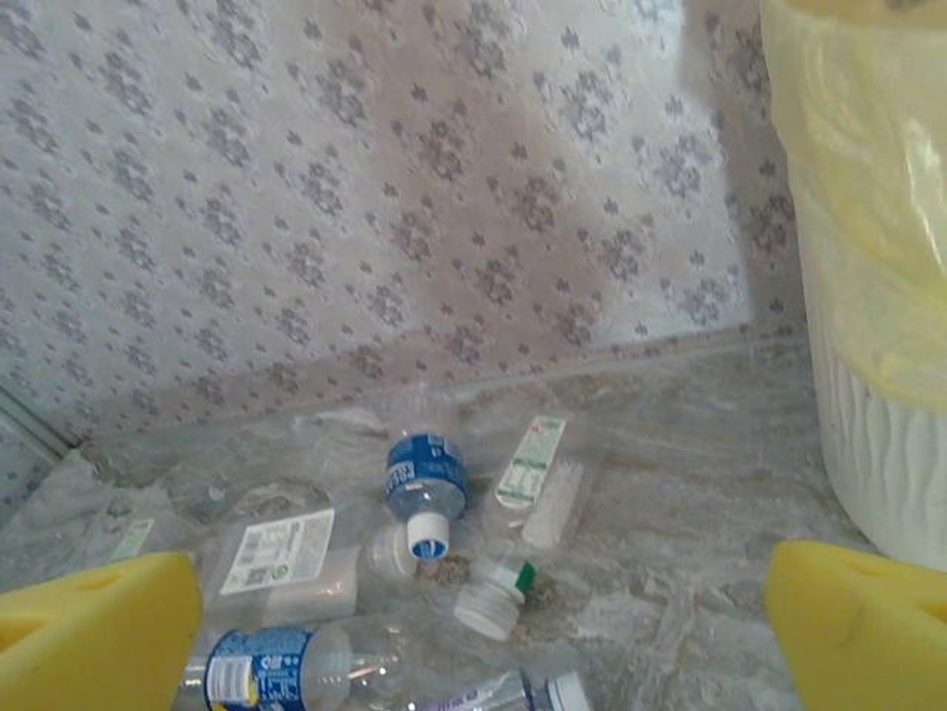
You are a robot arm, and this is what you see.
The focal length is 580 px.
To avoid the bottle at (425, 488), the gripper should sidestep right.
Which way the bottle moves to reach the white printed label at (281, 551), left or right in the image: left.
